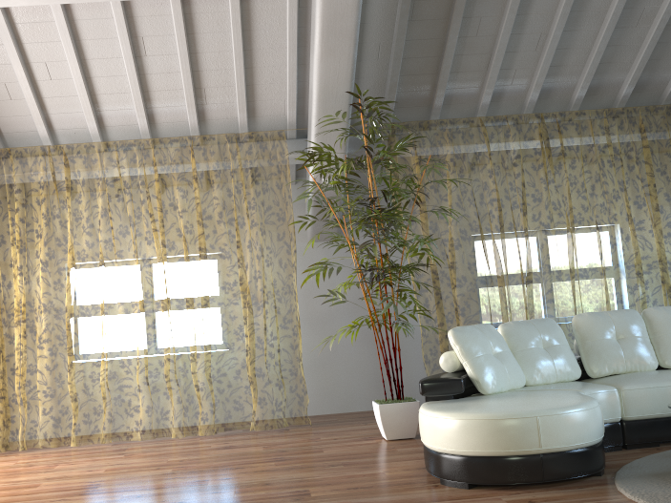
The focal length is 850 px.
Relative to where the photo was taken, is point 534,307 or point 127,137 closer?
point 127,137

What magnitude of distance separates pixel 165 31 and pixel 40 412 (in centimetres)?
881

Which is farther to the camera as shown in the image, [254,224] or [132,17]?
[254,224]

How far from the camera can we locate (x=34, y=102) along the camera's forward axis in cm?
681

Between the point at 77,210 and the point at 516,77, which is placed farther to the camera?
the point at 77,210

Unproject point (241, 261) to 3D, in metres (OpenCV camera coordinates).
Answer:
(-2.28, 0.23, 20.29)

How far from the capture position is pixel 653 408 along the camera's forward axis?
4993mm

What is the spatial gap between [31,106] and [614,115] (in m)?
8.50

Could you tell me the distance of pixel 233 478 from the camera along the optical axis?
4.97 meters

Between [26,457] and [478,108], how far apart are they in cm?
481

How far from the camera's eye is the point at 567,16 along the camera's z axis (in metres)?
6.73

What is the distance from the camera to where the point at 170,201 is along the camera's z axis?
14816mm

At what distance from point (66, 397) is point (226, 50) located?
1007cm

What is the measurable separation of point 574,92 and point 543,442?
438 centimetres

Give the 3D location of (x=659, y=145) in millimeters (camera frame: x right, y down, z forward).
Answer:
(4819, -1581, 12831)

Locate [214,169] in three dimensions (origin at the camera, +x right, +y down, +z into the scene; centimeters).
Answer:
(-206, -139, 1425)

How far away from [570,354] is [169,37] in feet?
12.3

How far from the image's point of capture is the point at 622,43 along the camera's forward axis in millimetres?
7163

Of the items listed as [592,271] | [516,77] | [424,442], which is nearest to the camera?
[424,442]

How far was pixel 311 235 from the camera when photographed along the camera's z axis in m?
8.07

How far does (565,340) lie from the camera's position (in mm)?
5512

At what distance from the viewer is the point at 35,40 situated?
633 centimetres

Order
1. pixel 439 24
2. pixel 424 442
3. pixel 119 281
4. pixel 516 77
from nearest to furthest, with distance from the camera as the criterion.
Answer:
pixel 424 442 → pixel 439 24 → pixel 516 77 → pixel 119 281
